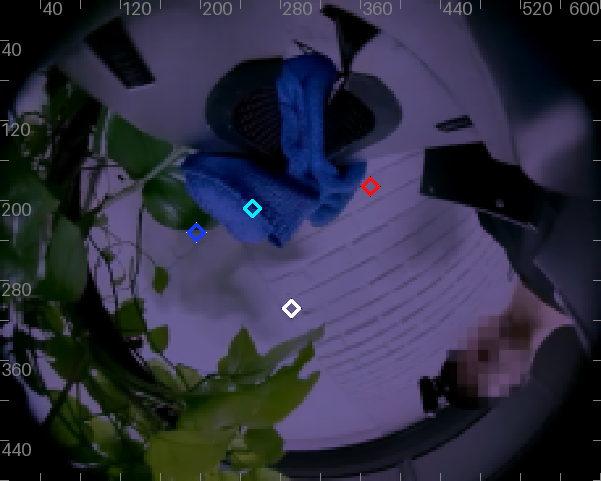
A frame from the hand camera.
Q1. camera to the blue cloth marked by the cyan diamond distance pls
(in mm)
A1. 59

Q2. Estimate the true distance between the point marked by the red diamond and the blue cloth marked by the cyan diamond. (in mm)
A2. 380

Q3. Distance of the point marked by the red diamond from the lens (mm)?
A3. 347

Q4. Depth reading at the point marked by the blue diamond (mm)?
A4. 396

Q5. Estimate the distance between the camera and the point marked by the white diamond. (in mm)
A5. 398

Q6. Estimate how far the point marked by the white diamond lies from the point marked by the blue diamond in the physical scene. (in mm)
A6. 380

